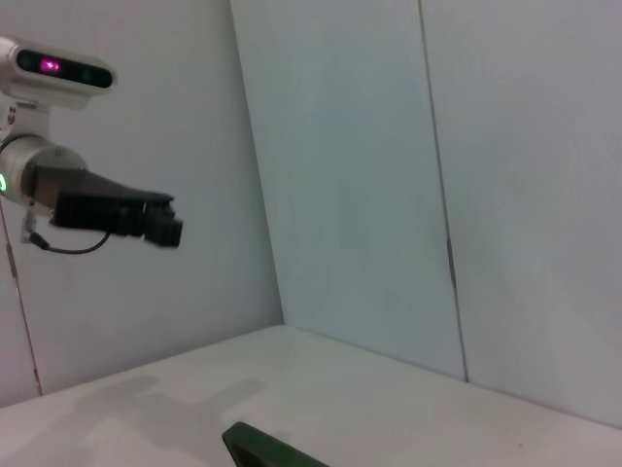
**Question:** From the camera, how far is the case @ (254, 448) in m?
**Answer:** roughly 0.373 m

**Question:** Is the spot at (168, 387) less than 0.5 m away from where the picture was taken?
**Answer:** no

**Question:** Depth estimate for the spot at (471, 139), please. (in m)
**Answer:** roughly 0.538 m

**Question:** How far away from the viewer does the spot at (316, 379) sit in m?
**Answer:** roughly 0.682 m

